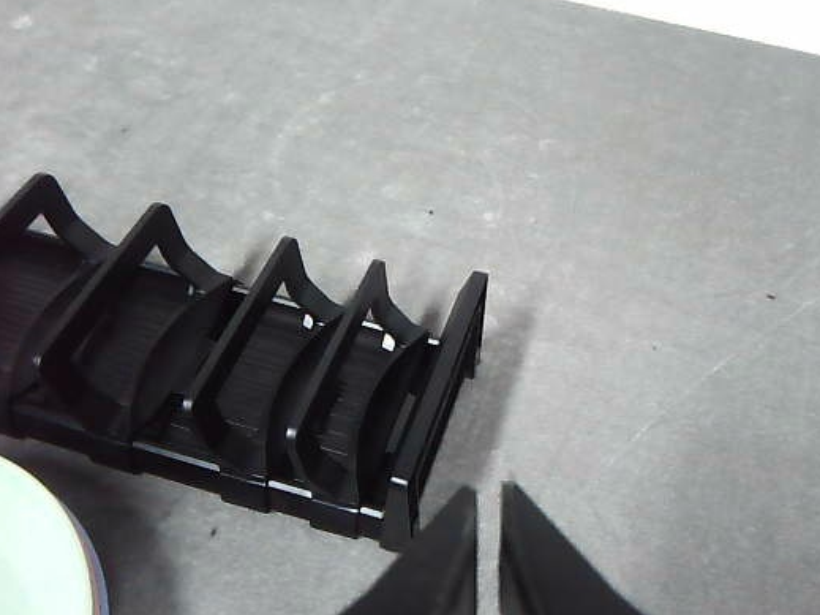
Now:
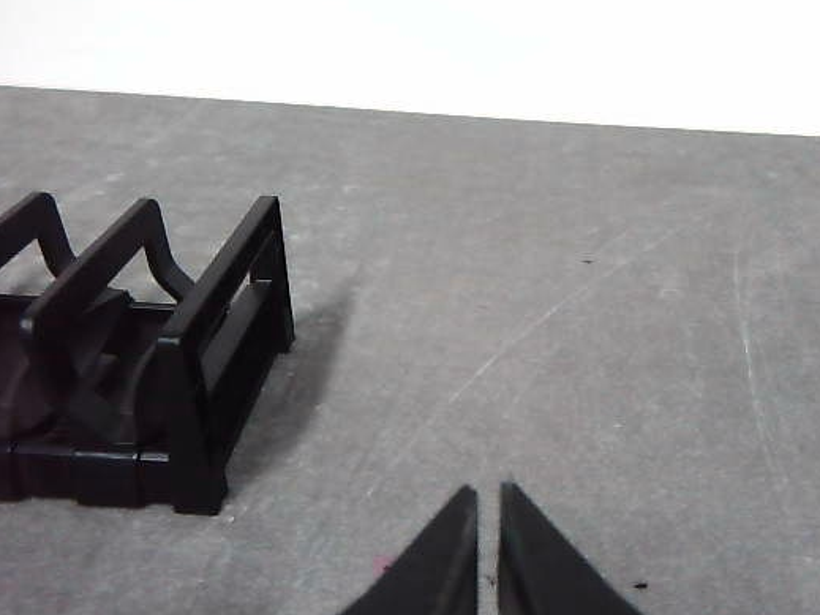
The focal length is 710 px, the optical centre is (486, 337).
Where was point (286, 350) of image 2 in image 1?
[472, 375]
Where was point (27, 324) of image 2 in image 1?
[292, 432]
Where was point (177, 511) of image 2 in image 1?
[382, 547]
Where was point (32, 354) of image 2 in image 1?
[294, 453]
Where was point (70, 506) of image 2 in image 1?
[304, 526]
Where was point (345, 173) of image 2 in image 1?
[543, 117]
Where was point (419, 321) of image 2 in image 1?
[591, 358]
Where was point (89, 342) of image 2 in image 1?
[317, 360]
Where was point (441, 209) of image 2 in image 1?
[633, 191]
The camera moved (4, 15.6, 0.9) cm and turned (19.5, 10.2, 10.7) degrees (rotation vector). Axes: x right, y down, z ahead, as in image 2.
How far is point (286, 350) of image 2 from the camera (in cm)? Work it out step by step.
Match in image 1: (472, 375)
Lens distortion: small
Corrected for the turn = (472, 375) rotated by (-19.5, -10.2, -10.7) degrees = (369, 649)
Parallax in y = 649 - 350 = 299 px
Pixels from centre = 649 - 337 = 312 px
Depth = (focal length * move down - pixels from centre * move ahead) / parallax = (710 * 15.6 - 312 * 0.9) / 299 = (11076 - 280.8) / 299 = 10795.2 / 299 = 36.1 cm
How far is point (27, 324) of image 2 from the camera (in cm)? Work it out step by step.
Match in image 1: (292, 432)
Lens distortion: small
Corrected for the turn = (292, 432) rotated by (-19.5, -10.2, -10.7) degrees = (163, 775)
Parallax in y = 775 - 324 = 451 px
Pixels from centre = 775 - 337 = 438 px
Depth = (focal length * move down - pixels from centre * move ahead) / parallax = (710 * 15.6 - 438 * 0.9) / 451 = (11076 - 394.2) / 451 = 10681.8 / 451 = 23.7 cm
